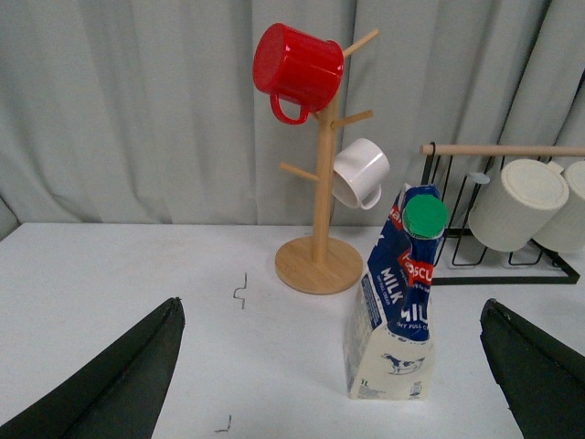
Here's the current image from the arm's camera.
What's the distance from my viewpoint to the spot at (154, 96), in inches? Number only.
18.6
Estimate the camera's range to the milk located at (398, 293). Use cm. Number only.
28.7
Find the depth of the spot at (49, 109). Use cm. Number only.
49.2
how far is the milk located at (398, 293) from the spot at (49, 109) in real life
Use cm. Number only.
50.8
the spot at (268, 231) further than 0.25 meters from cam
yep
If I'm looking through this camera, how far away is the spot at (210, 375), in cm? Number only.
37.4
